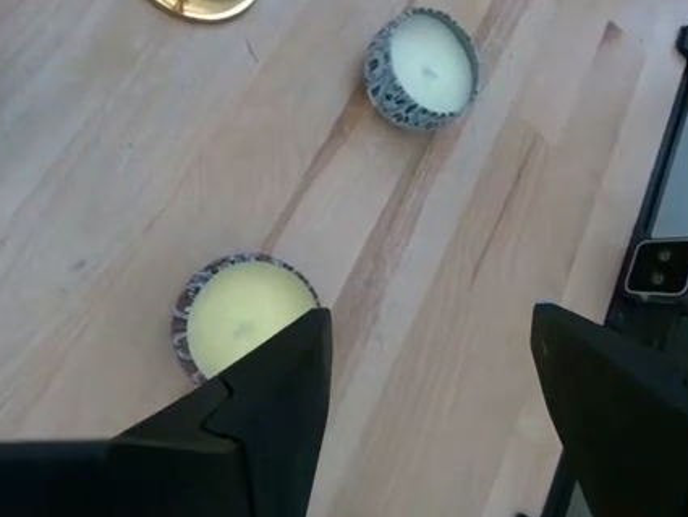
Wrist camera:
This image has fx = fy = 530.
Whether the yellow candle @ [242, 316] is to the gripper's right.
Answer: no
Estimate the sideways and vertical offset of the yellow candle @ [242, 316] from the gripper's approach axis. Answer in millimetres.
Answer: left by 68 millimeters / down by 53 millimeters
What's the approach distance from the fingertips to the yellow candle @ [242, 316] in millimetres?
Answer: 98 millimeters
